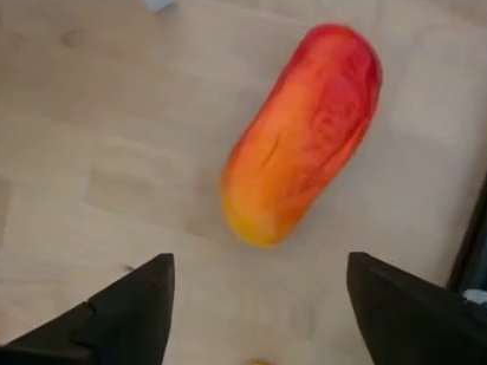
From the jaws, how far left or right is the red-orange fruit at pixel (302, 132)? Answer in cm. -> right 2.7
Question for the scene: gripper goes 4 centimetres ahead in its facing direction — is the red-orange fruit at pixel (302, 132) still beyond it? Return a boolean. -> true
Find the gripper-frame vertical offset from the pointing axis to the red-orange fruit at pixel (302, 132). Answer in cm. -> up 2.2
